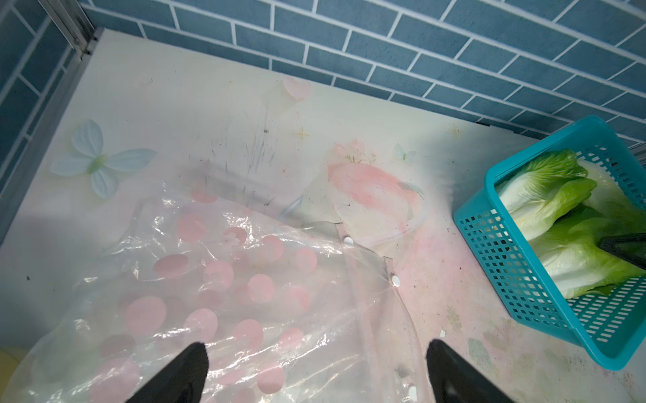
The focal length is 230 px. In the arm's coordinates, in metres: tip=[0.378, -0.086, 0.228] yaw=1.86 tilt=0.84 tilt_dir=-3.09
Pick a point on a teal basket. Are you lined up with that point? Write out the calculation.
Teal basket: at (506, 265)
Going straight down, the gripper lands at: (274, 315)
Error right in the image ≈ 0.330 m
Error up in the image ≈ 0.059 m
Image right, in the arm's axes = (cos(yaw), sin(yaw)) = (cos(1.86), sin(1.86)) = (-0.285, 0.958)
Image up, in the arm's axes = (-sin(yaw), cos(yaw)) = (-0.958, -0.285)
Move = error right * image right + error up * image up = 0.330 * (-0.285, 0.958) + 0.059 * (-0.958, -0.285) = (-0.151, 0.299) m
Target = tip + move = (0.378, -0.086) + (-0.151, 0.299) = (0.227, 0.213) m
Length of the move = sqrt((-0.151)^2 + 0.299^2) = 0.335 m
Lined up (within 0.02 m)? 0.335 >= 0.02, so no
